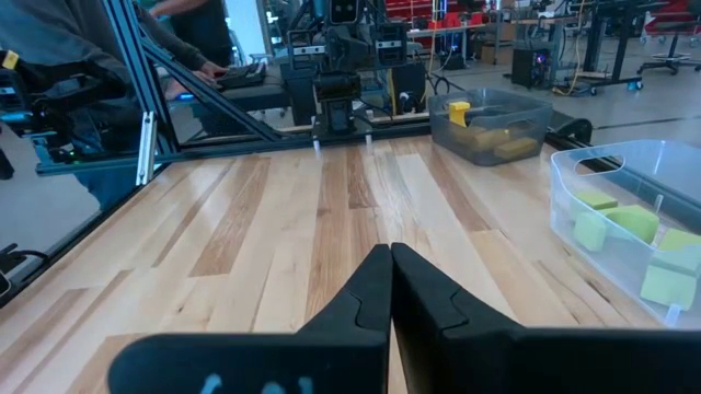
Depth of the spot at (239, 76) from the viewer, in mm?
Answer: 1204 millimeters.
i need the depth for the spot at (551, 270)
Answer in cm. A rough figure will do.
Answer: I'd say 33 centimeters.
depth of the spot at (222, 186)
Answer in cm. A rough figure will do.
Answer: It's 60 centimeters away.
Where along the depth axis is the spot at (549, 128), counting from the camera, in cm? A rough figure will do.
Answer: Looks like 62 centimeters.
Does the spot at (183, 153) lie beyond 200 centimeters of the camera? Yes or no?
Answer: No.
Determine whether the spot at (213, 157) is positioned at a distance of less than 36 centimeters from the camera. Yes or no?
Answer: No.
